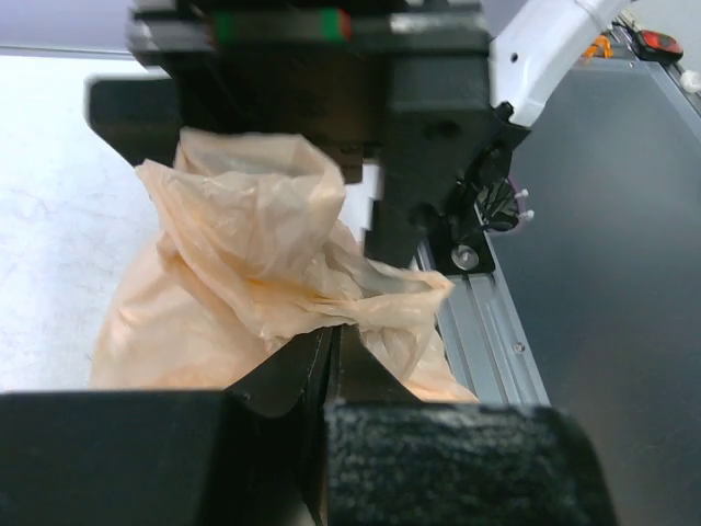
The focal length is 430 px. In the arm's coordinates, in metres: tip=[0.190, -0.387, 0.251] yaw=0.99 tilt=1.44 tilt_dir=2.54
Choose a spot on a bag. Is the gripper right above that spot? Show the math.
Bag: pixel (252, 252)
Going straight down, the gripper lands at: (333, 317)
Offset right in the picture ≈ -0.027 m
Offset up in the picture ≈ 0.001 m
Picture right, in the arm's axes = (cos(yaw), sin(yaw)) = (cos(0.99), sin(0.99)) = (0.549, 0.836)
Picture up, in the arm's axes = (-sin(yaw), cos(yaw)) = (-0.836, 0.549)
Move = offset right × picture right + offset up × picture up = -0.027 × (0.549, 0.836) + 0.001 × (-0.836, 0.549) = (-0.016, -0.022) m
Goal = tip + move = (0.190, -0.387) + (-0.016, -0.022) = (0.174, -0.409) m
Distance to move = √((-0.016)² + (-0.022)²) = 0.027 m
Lined up (within 0.02 m)? 0.027 ≥ 0.02, so no
